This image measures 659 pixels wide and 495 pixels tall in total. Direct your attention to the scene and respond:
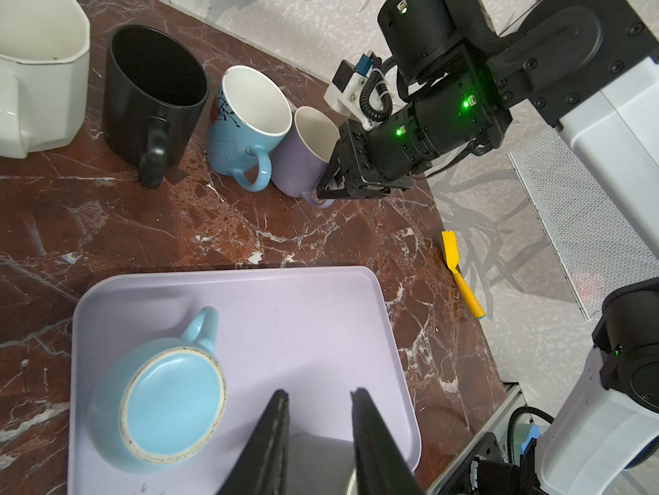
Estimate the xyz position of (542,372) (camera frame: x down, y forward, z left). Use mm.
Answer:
(269, 655, -490)

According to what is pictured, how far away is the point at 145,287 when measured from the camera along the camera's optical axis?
0.256 meters

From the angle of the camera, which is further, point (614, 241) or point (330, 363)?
point (614, 241)

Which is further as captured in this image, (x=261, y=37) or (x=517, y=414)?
(x=517, y=414)

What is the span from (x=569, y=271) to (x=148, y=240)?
71.5 cm

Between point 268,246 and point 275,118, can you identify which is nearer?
point 275,118

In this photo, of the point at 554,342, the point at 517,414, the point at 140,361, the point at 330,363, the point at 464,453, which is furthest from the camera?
the point at 554,342

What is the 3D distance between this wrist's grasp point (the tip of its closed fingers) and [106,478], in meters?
0.221

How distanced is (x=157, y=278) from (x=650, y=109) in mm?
388

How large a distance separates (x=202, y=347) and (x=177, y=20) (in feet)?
1.481

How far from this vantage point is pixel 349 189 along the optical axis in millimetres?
291

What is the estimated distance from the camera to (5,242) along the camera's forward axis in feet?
0.685

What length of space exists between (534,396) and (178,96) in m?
0.884

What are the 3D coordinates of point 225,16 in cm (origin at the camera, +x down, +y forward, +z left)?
(-37.0, 46.8, 17.9)

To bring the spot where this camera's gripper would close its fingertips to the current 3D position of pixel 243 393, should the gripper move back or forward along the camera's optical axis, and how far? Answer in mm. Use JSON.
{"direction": "forward", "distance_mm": 188}

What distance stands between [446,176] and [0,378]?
2.901 ft

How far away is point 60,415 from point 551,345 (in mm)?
835

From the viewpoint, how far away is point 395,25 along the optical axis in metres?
0.226

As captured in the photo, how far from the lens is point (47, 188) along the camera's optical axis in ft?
0.776

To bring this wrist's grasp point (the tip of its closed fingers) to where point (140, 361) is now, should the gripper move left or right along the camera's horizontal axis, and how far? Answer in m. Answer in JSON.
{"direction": "left", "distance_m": 0.108}

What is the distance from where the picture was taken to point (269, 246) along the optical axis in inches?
14.41

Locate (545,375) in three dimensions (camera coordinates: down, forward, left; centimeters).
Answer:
(27.3, 65.2, -49.3)

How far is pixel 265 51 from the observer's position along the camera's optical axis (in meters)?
0.542

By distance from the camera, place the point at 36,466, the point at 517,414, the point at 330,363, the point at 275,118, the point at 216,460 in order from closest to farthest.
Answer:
the point at 36,466
the point at 216,460
the point at 275,118
the point at 330,363
the point at 517,414

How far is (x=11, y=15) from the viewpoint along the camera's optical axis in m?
0.192

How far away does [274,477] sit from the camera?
0.067 m

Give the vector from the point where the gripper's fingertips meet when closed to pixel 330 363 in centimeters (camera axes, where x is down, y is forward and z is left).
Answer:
(9.0, 26.9, -0.5)
